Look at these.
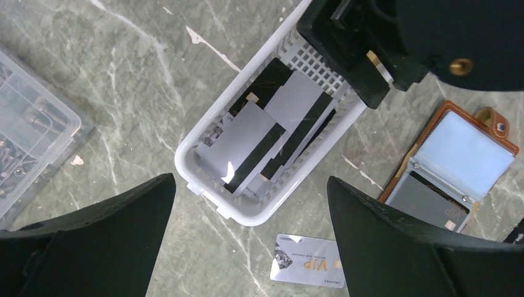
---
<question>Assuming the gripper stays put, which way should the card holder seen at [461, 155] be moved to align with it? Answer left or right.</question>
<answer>left</answer>
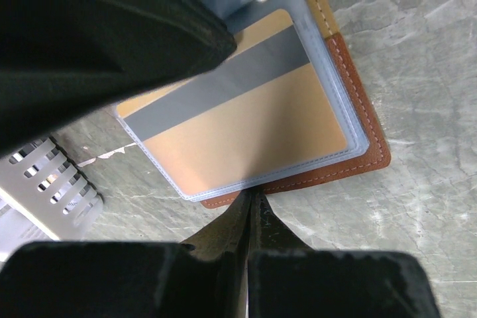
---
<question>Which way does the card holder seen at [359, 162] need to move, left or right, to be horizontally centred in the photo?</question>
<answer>left</answer>
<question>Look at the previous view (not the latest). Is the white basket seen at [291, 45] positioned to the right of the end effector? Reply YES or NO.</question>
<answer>YES</answer>
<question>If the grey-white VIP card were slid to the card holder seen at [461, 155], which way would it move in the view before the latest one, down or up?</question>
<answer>up</answer>
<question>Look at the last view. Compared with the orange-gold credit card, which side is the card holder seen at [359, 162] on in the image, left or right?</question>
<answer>right</answer>
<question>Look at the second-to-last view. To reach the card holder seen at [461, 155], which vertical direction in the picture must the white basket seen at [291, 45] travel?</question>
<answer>down</answer>
